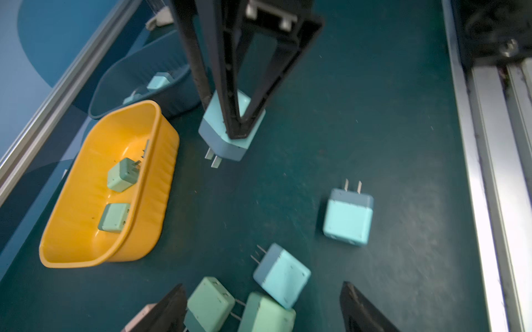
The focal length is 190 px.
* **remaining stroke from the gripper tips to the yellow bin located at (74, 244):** 13.3 centimetres
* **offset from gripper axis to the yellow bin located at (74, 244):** left: 26.9 centimetres, then down: 11.4 centimetres
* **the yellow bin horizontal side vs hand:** left
